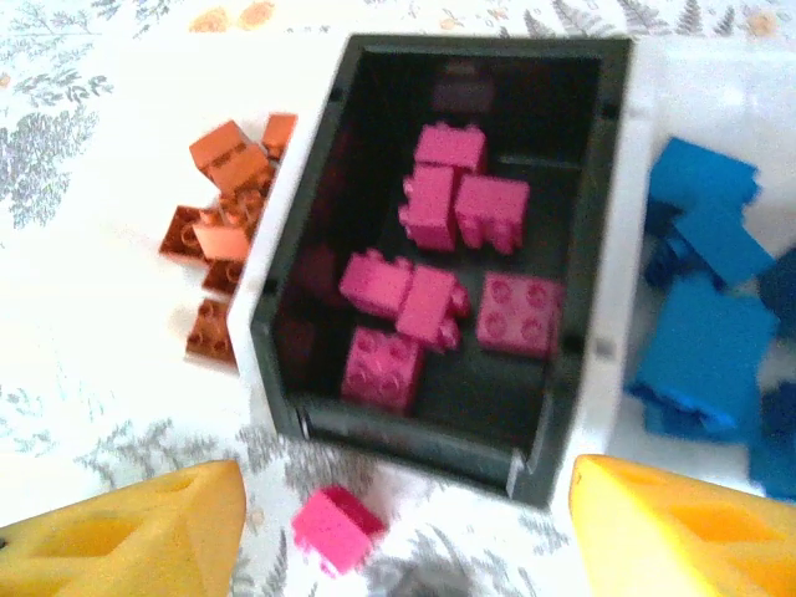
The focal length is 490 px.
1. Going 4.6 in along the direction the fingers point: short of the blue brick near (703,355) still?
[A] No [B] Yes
[A]
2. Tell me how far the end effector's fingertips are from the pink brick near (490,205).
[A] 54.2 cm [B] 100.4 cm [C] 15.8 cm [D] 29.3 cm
[C]
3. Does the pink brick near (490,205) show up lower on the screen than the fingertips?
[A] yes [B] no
[B]
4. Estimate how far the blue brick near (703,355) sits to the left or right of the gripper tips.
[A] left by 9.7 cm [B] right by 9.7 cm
[B]
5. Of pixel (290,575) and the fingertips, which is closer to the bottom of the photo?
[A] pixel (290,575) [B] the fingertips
[A]
